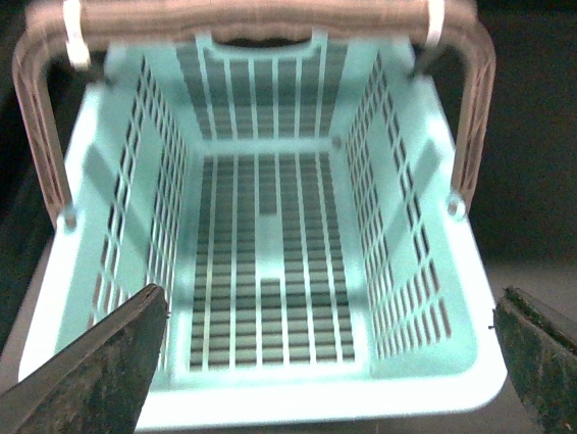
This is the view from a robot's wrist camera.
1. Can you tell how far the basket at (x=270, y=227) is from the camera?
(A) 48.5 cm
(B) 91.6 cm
A
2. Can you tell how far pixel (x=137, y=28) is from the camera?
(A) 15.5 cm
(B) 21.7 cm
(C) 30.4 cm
B
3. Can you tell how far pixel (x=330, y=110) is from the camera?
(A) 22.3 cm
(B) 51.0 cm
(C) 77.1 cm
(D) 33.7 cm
B
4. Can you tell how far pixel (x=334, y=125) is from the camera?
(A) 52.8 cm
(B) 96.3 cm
A
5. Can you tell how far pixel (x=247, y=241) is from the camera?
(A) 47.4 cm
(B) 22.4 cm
A
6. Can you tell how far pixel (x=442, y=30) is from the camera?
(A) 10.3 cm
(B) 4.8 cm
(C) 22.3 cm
C
